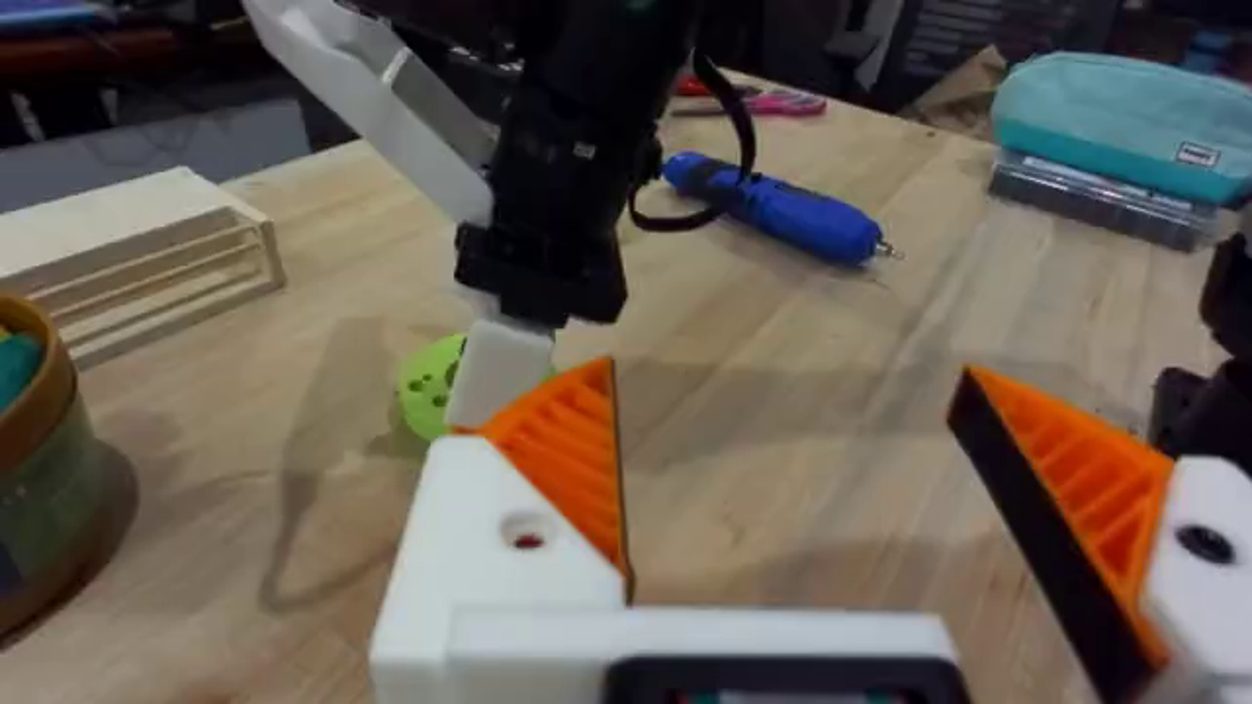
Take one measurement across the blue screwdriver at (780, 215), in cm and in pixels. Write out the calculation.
Actual size ~ 4.4 cm
Opposite edges: (771, 235), (794, 186)
Size in pixels = sqrt((794 - 771)**2 + (235 - 186)**2) = 54 px
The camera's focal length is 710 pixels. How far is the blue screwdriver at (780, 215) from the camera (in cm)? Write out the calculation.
Distance from the camera = focal length * actual size / size in pixels = 710 * 4.4 / 54 = 57.9 cm
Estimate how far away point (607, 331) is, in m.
0.49
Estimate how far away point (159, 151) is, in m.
1.34
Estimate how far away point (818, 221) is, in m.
0.57
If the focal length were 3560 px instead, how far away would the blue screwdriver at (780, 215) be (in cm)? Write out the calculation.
Distance from the camera = focal length * actual size / size in pixels = 3560 * 4.4 / 54 = 290.1 cm
